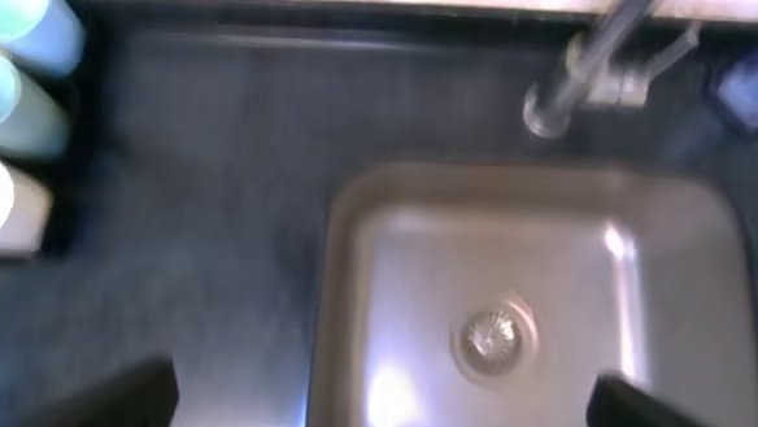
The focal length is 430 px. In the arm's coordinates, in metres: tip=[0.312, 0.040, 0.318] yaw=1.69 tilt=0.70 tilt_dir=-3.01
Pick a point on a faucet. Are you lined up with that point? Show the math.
Faucet: at (579, 78)
Spot straight below the gripper: (385, 339)
Gap right in the picture ≈ 0.153 m
Gap up in the picture ≈ 0.215 m
Picture right, in the arm's axes = (cos(yaw), sin(yaw)) = (cos(1.69), sin(1.69)) = (-0.119, 0.993)
Picture up, in the arm's axes = (-sin(yaw), cos(yaw)) = (-0.993, -0.119)
Move = gap right * picture right + gap up * picture up = 0.153 * (-0.119, 0.993) + 0.215 * (-0.993, -0.119) = (-0.232, 0.126) m
New position = tip + move = (0.312, 0.040) + (-0.232, 0.126) = (0.080, 0.166) m
Distance to move = sqrt((-0.232)^2 + 0.126^2) = 0.264 m
Lined up (within 0.02 m)? 0.264 >= 0.02, so no
